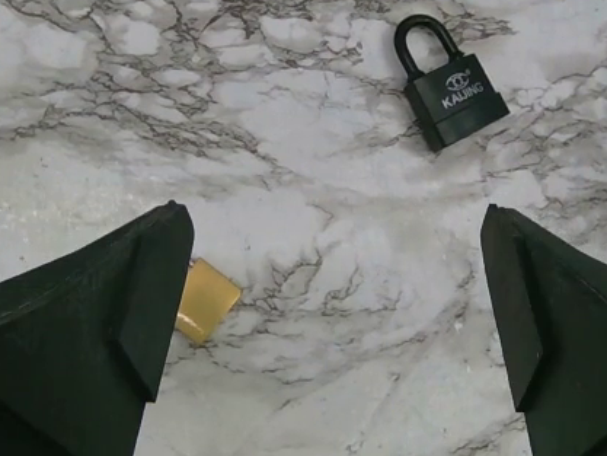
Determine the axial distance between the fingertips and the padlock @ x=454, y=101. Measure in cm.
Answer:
17.4
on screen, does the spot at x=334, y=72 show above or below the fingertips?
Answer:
above
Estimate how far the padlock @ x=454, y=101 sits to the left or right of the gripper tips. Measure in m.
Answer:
right: 0.066
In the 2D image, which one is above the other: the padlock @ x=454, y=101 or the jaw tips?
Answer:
the padlock @ x=454, y=101
